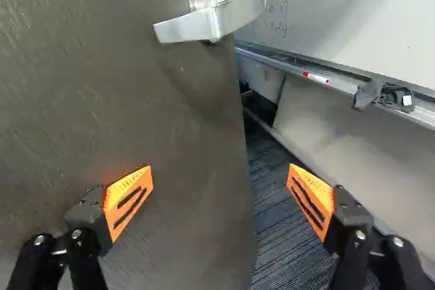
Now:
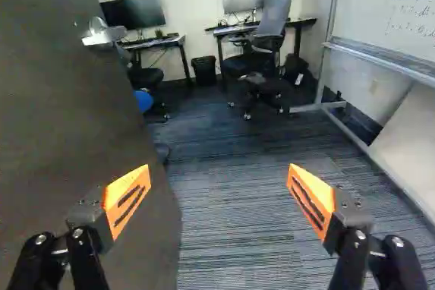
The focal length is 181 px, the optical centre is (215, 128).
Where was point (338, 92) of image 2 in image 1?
[246, 83]
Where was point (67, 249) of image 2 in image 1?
on the gripper
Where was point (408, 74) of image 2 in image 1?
[272, 64]
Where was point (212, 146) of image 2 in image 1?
hidden
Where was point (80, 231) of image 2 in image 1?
on the gripper
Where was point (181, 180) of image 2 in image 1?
hidden
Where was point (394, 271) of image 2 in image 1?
on the gripper
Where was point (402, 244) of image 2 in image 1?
on the gripper
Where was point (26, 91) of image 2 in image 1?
out of view
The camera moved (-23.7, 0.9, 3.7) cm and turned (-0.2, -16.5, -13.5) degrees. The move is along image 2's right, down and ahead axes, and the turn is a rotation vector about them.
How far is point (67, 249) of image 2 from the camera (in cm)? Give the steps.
Same point in image 1: it moves with the camera, so can't triangulate
Depth by eye: about 9.8 cm
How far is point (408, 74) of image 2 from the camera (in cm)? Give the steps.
Same point in image 1: (272, 64)
Lens distortion: too large to triangulate
Depth by eye: about 79.7 cm
